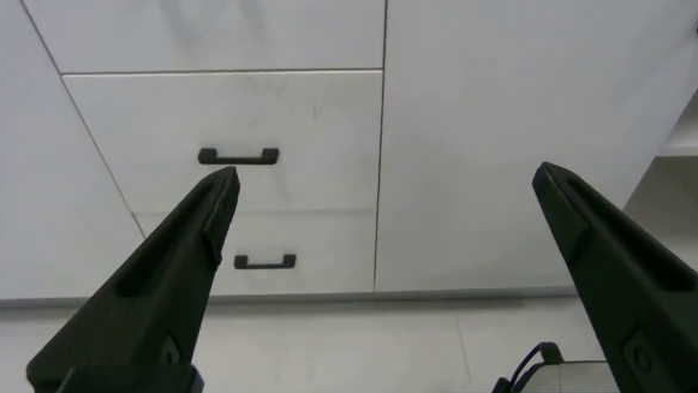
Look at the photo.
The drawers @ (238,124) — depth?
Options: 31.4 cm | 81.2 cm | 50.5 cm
50.5 cm
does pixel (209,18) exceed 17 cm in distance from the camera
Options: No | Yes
Yes
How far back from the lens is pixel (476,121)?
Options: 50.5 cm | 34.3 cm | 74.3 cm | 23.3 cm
50.5 cm
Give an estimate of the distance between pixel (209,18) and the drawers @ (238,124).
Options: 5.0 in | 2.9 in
5.0 in
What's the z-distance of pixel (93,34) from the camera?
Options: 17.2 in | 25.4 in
17.2 in
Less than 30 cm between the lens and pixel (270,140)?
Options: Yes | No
No
